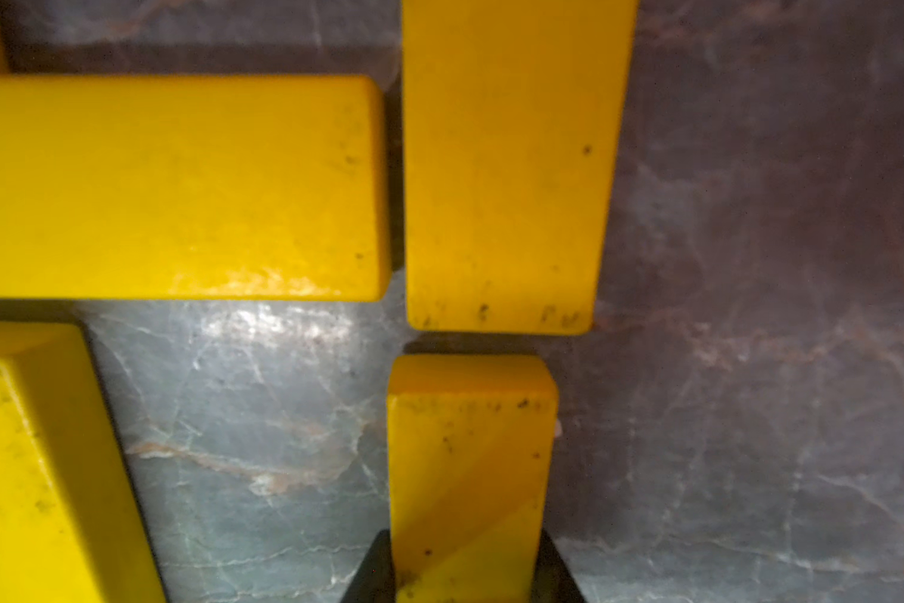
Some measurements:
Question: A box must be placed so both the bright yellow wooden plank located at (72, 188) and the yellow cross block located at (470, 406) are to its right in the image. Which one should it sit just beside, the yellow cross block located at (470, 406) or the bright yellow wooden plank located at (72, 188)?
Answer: the bright yellow wooden plank

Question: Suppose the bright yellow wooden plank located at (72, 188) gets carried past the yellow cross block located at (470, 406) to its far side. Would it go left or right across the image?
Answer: right

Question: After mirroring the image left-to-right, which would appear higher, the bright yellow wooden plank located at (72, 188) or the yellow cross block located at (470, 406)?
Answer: the bright yellow wooden plank

